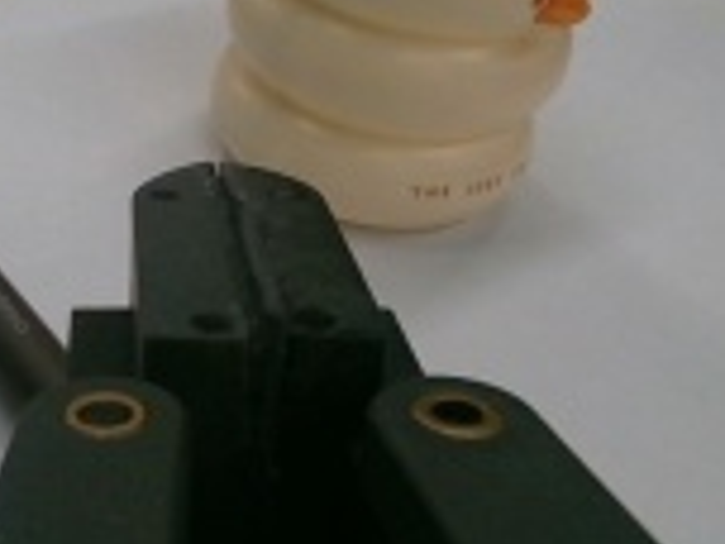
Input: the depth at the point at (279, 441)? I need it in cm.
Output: 8.3 centimetres.
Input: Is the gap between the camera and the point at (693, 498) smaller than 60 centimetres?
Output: Yes.
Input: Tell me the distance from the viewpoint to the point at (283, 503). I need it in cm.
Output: 8.4 centimetres.
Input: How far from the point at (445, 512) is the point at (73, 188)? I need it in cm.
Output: 26.1 centimetres.
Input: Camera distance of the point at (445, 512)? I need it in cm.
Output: 6.7 centimetres.
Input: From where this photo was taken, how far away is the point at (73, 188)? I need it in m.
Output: 0.308 metres.
